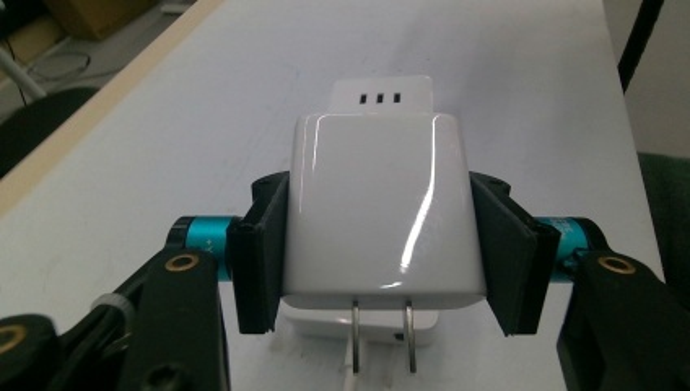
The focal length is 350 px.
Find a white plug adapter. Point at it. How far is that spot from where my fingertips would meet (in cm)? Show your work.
Where the fingertips would meet: pixel (375, 219), depth ≈ 11.4 cm
White plug adapter: pixel (381, 251), depth ≈ 8.9 cm
Ahead = object depth − fingertip depth = 8.9 − 11.4 = -2.5 cm
Right of the fingertips ≈ 0.0 cm
Down from the fingertips ≈ 0.7 cm
Total distance = √(ahead² + right² + down²) = √((-2.5)² + 0.0² + 0.7²) = 2.6 cm
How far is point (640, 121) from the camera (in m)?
1.10
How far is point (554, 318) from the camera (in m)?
0.20
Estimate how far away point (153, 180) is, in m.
0.32
